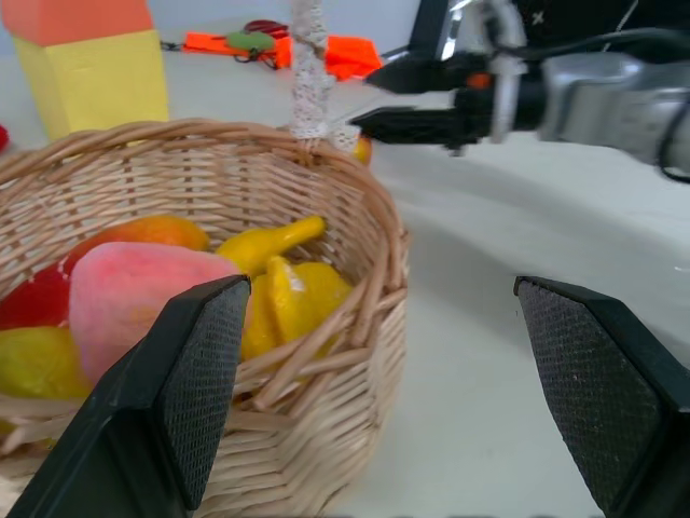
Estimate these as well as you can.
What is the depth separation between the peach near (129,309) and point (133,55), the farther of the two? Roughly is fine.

roughly 9 in

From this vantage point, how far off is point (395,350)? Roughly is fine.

roughly 6 in

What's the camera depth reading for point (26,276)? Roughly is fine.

roughly 8 in

